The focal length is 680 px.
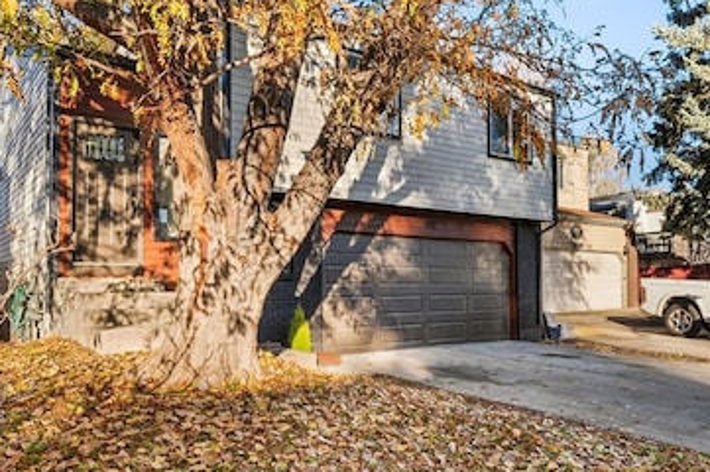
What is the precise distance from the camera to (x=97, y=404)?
5.31 metres

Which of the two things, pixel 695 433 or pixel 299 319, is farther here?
pixel 299 319

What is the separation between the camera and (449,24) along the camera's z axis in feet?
17.6

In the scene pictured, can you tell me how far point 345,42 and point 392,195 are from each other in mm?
5917

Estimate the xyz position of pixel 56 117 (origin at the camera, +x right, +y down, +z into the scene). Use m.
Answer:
(-4.18, -1.68, 9.56)

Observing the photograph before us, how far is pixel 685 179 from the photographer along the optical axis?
17029mm

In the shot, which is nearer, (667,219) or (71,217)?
(71,217)

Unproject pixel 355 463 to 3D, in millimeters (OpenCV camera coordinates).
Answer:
(4, 1501, 4571)

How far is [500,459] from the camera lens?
504cm

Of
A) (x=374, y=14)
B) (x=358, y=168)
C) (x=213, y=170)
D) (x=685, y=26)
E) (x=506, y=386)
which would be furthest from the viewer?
(x=685, y=26)

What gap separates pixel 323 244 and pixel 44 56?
17.7ft

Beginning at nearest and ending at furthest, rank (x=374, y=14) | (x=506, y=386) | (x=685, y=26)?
1. (x=374, y=14)
2. (x=506, y=386)
3. (x=685, y=26)

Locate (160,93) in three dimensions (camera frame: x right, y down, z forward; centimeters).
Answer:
(-166, -123, 582)

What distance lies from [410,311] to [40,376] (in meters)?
6.75

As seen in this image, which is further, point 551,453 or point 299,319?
point 299,319

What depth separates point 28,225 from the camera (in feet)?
35.9

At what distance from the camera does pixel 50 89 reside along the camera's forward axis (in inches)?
376

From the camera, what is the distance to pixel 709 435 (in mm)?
6399

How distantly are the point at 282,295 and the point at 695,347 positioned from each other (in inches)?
328

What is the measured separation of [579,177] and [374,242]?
14.3 m

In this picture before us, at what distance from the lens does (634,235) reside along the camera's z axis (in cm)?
2237

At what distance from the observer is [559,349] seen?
12403 mm

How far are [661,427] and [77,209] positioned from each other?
25.8 ft
